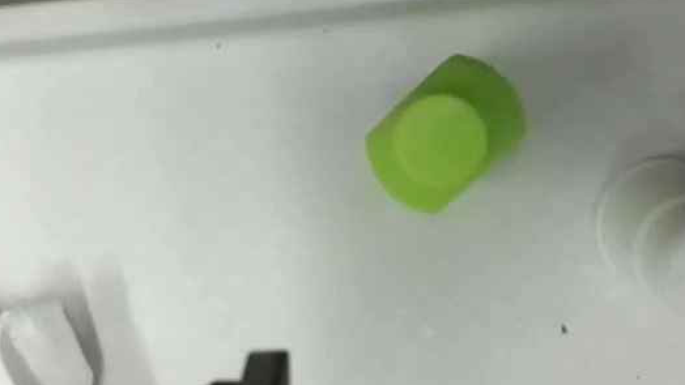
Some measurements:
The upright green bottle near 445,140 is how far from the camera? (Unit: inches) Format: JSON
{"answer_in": 8.4}

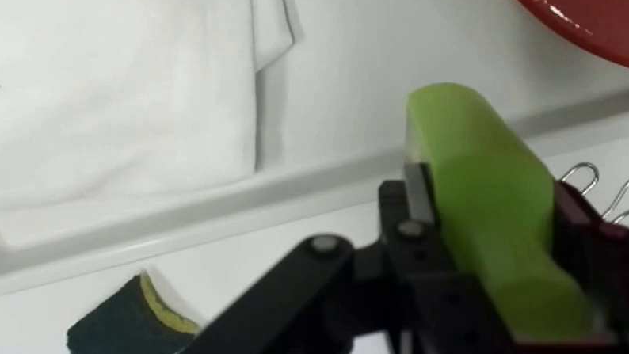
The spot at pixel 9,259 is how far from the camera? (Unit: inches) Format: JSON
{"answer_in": 14.4}

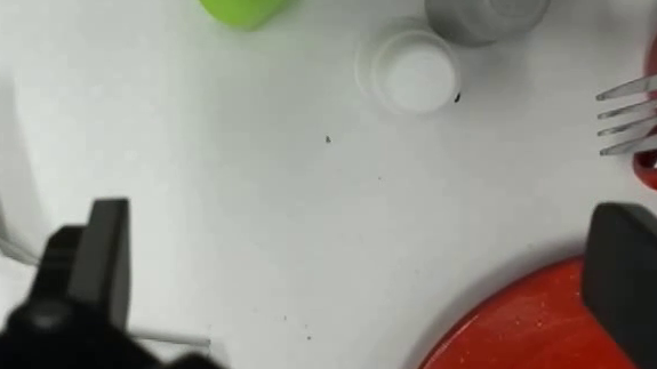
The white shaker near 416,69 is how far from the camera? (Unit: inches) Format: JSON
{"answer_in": 13.3}

